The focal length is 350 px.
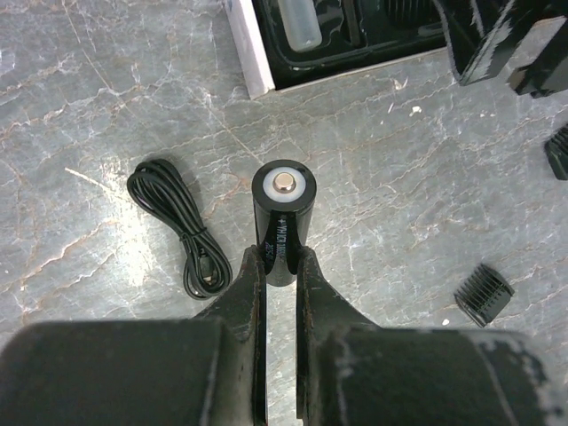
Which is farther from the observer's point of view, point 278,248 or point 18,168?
point 18,168

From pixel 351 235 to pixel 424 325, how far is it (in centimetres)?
12.5

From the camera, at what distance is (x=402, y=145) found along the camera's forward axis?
10.99 inches

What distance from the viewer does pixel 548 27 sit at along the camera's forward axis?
0.945ft

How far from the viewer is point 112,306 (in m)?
0.250

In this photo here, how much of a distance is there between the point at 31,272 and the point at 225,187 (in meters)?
0.141

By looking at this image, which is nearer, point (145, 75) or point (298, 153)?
point (145, 75)

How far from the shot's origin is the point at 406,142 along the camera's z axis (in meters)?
0.280

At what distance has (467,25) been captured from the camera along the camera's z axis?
16.8 centimetres

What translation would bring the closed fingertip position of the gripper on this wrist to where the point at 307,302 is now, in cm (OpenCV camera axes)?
(0.7, 0.5, -5.5)

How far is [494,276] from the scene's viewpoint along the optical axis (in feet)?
1.068

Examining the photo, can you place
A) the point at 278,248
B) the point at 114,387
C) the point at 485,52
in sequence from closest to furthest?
the point at 114,387 < the point at 278,248 < the point at 485,52

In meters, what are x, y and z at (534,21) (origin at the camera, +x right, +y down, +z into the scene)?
(0.099, -0.078, 0.140)

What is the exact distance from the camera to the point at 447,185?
299 mm

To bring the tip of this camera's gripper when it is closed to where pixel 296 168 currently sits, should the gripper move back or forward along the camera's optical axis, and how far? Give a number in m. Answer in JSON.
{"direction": "back", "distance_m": 0.040}

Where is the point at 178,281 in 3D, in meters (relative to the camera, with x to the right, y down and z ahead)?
(-0.082, 0.050, 0.258)

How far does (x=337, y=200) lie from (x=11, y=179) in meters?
0.221

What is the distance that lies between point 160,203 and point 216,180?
0.137ft

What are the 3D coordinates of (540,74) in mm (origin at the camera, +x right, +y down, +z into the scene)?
(104, -58, 143)

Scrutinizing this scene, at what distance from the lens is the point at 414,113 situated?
0.904ft

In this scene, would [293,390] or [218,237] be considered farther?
[293,390]

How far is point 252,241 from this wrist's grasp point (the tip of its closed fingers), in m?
0.119

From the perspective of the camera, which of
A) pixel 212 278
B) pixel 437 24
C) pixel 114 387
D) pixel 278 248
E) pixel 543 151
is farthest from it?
pixel 543 151

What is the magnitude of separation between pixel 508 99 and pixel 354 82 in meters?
0.144

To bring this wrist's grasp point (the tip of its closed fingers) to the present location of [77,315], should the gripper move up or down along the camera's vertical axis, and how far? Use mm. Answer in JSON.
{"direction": "down", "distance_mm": 53}

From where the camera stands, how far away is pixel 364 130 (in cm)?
26.8

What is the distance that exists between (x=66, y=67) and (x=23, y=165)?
66mm
